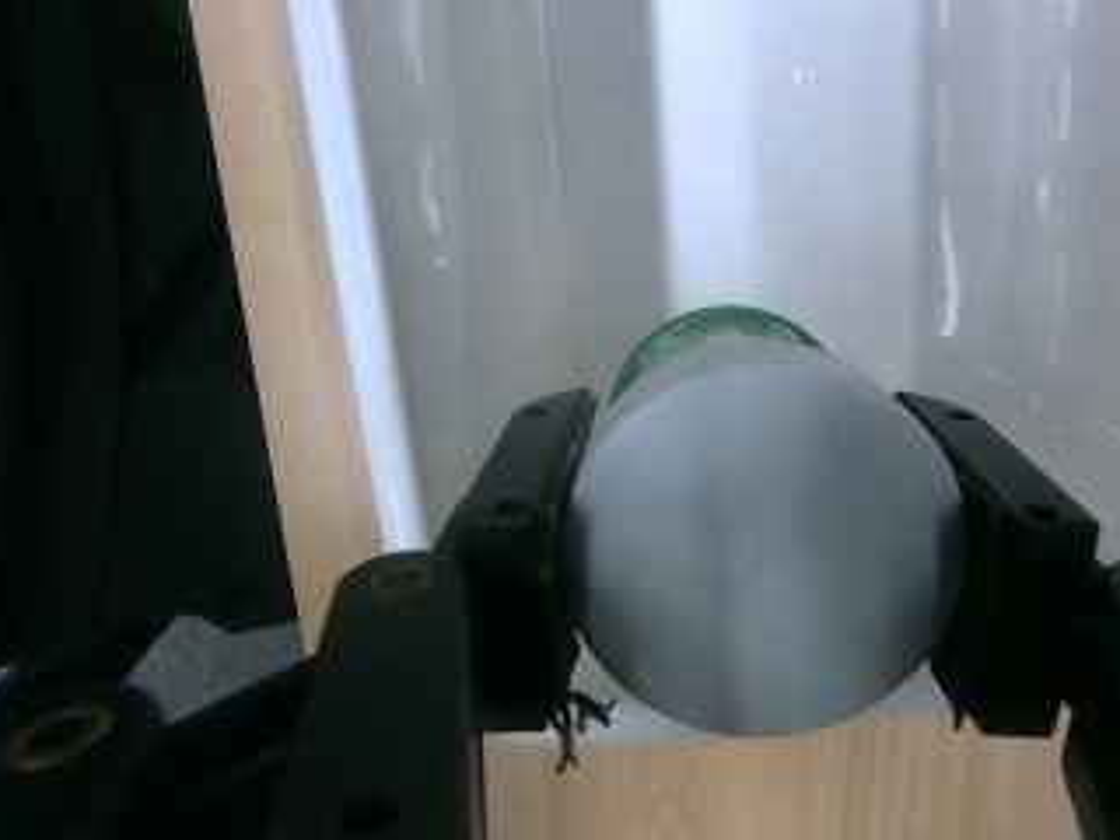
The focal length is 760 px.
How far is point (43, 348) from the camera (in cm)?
25.8
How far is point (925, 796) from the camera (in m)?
0.286
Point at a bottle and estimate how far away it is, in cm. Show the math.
Location: (764, 537)
Endpoints: (590, 449), (944, 626)
Apparent span = sqrt((944 - 590)**2 + (626 - 449)**2) = 396 px
Physical span ~ 4.3 cm
Distance = focal length * physical span / apparent span = 760 * 4.3 / 396 = 8.3 cm
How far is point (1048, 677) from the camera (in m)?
0.078
